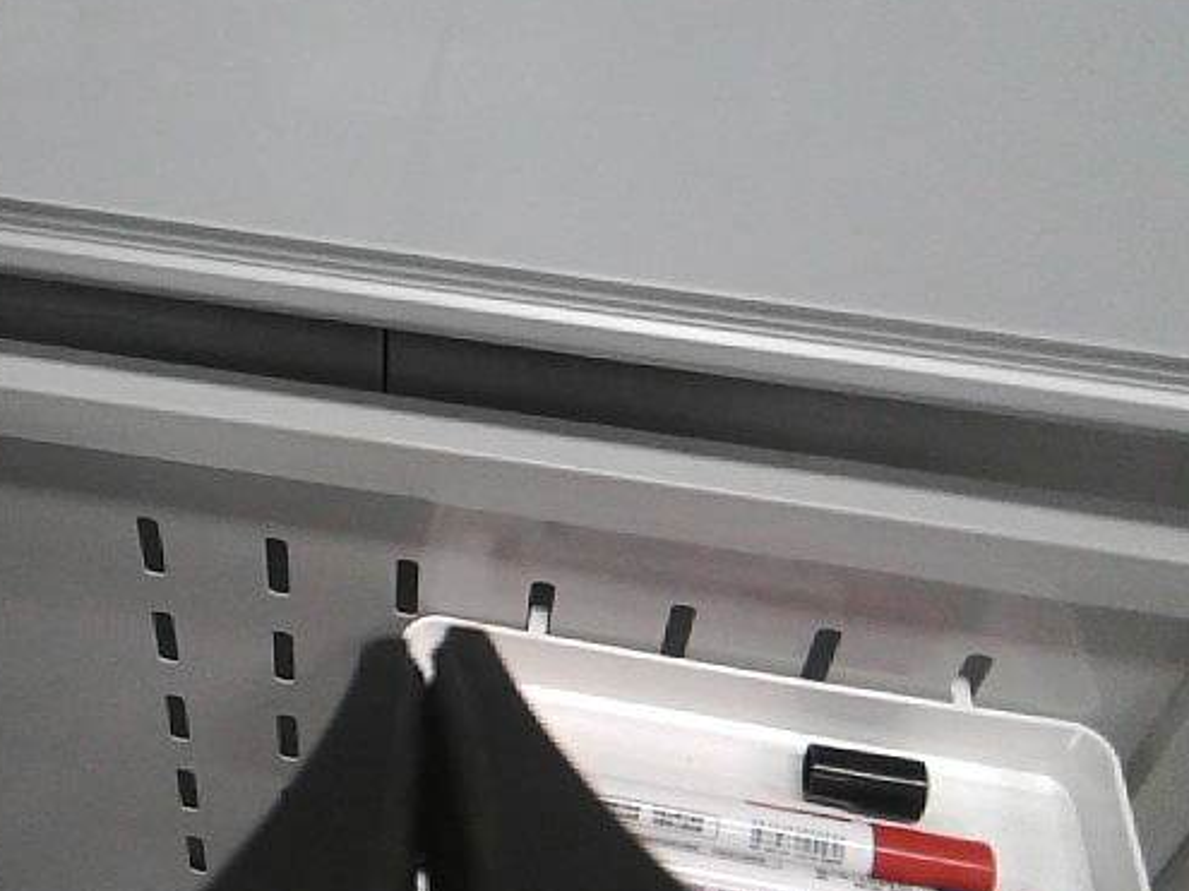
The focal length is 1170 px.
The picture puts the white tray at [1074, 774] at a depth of 34.2cm.
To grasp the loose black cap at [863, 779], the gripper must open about 1.7cm.
